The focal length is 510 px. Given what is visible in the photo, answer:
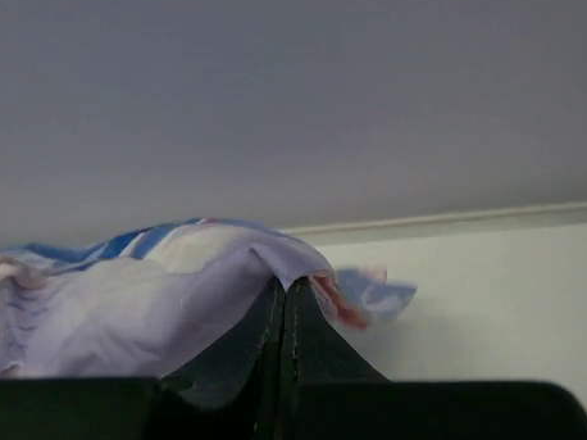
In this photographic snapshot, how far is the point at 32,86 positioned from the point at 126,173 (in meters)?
0.144

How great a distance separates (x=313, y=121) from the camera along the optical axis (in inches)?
20.79

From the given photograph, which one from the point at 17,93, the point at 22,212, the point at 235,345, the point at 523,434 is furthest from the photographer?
the point at 22,212

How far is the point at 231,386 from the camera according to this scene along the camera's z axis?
0.234ft

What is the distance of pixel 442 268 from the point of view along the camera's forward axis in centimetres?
59.7

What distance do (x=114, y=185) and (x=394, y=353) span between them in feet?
1.301

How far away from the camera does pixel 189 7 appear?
0.435 metres

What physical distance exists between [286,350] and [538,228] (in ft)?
1.911

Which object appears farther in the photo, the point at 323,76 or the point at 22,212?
the point at 22,212

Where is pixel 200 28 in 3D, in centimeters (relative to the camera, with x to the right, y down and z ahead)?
(-8.2, -16.9, 45.0)

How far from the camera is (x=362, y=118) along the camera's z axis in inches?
20.42

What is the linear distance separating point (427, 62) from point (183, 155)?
11.39 inches

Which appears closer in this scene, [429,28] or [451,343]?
[429,28]

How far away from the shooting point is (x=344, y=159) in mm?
571

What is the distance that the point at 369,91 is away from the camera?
0.490 meters

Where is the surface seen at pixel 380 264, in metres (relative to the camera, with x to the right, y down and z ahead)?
(0.107, 0.055, 0.624)

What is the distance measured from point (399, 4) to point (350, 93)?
10.1 cm

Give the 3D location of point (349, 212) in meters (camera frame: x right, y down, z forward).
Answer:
(0.072, -0.010, 0.647)

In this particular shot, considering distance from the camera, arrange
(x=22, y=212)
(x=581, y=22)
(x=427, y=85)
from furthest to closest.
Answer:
(x=22, y=212) → (x=427, y=85) → (x=581, y=22)

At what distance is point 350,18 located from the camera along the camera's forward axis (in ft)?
1.409

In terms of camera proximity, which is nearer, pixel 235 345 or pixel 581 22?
pixel 235 345

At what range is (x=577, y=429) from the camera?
3.2cm

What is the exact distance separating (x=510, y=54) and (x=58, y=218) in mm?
608
